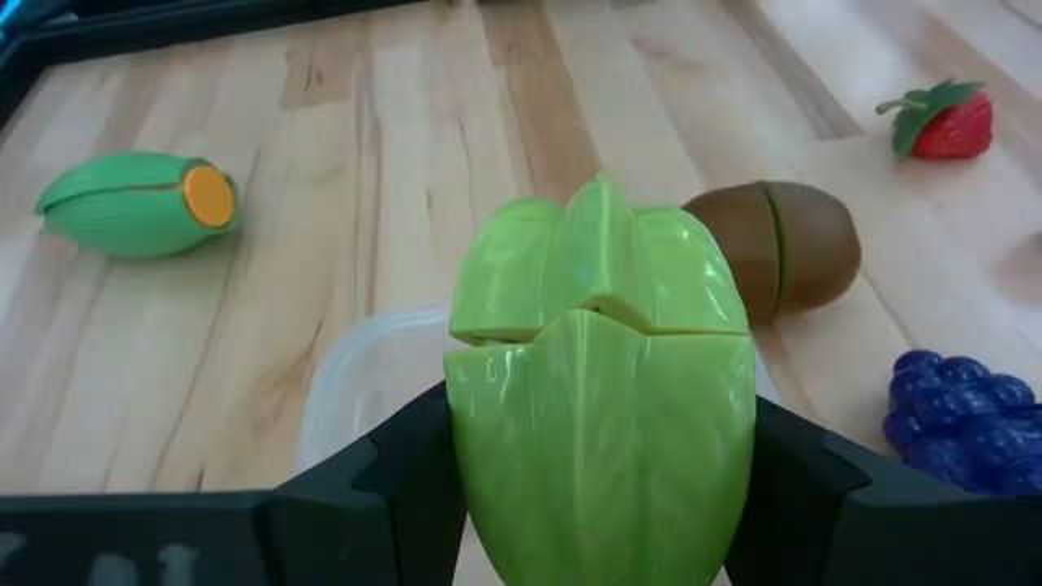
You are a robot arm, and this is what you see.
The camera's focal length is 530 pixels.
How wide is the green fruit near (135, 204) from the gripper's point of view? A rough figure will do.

Around 2 in.

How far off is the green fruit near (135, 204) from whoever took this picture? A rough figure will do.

Around 9 in.

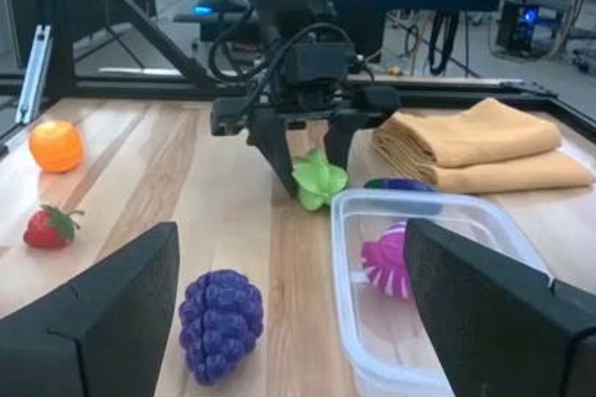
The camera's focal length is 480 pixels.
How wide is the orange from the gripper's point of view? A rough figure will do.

Around 2 in.

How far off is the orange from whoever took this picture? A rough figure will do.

Around 19 in.

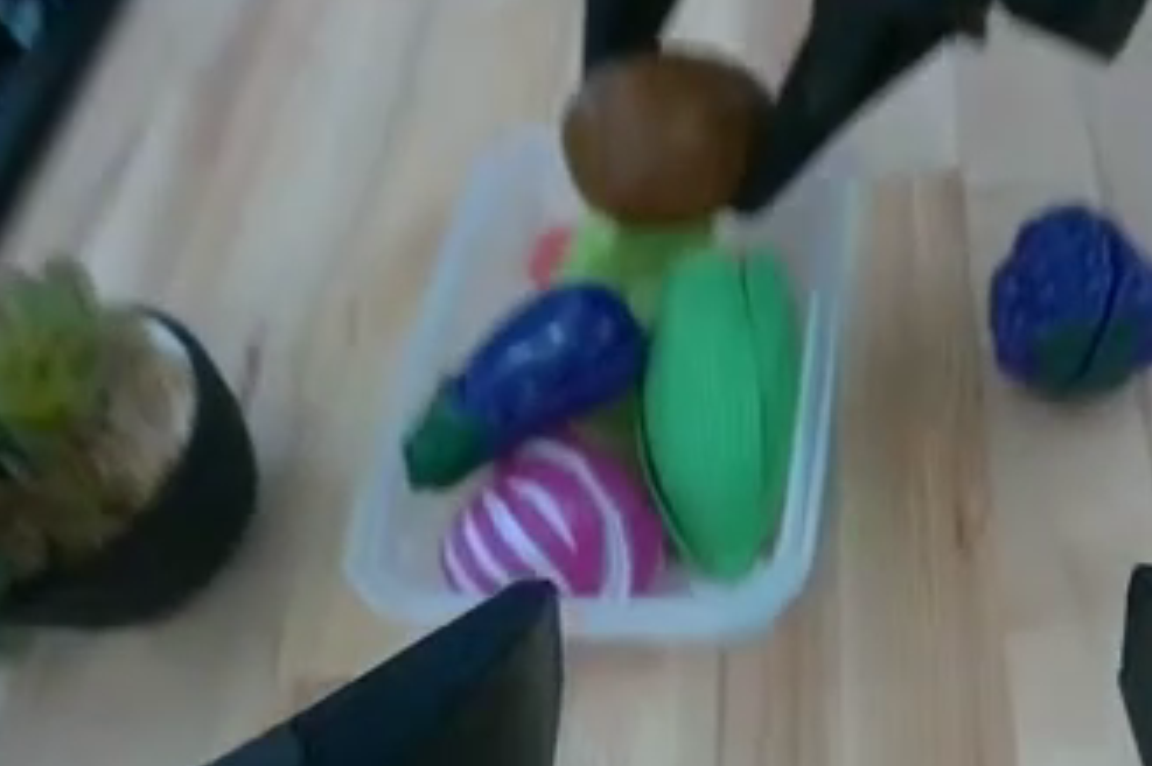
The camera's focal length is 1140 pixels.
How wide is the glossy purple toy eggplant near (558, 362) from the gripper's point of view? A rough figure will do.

Around 1 in.

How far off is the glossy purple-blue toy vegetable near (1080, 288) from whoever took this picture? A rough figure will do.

Around 12 in.

